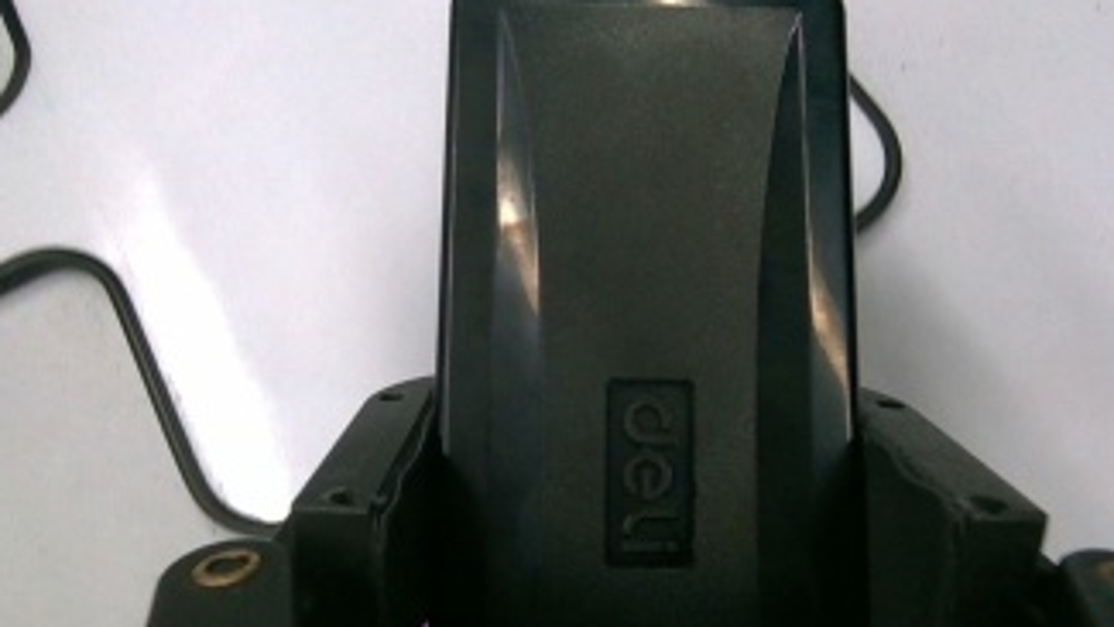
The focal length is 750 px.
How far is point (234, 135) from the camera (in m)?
0.17
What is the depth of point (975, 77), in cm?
16.4
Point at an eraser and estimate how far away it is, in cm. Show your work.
Pixel: (649, 392)
Endpoints: (440, 376), (855, 376)
Size in pixels = 855 - 440 = 415 px
Physical size ~ 4.4 cm
Depth = focal length * physical size / size in pixels = 750 * 4.4 / 415 = 8.0 cm
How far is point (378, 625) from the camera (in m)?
0.06
